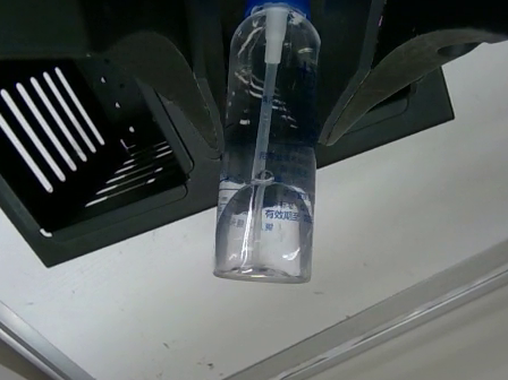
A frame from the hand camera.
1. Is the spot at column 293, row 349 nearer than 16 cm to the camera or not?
no
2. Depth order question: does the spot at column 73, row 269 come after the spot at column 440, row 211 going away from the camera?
yes
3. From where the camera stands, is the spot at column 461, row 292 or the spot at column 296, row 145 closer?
the spot at column 296, row 145
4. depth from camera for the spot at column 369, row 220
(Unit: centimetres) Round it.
33 cm
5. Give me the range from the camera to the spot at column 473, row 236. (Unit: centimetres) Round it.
33 cm
